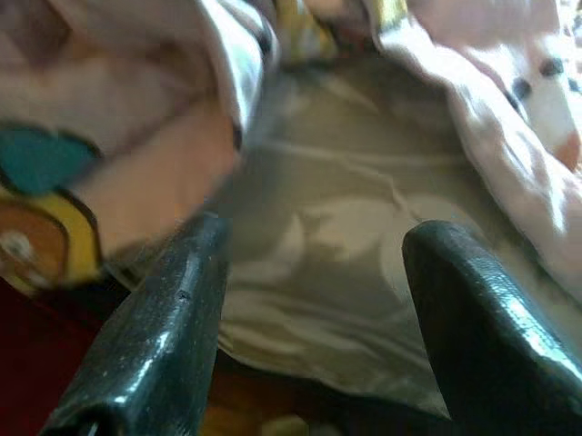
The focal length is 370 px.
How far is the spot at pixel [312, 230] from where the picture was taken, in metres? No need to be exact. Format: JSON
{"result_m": 0.20}
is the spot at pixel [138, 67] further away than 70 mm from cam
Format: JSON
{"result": true}
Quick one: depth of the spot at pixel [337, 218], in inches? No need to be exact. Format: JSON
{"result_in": 8}
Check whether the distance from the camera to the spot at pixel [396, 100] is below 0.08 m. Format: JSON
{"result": false}
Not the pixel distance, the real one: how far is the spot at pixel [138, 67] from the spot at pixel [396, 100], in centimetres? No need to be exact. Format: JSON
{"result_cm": 12}
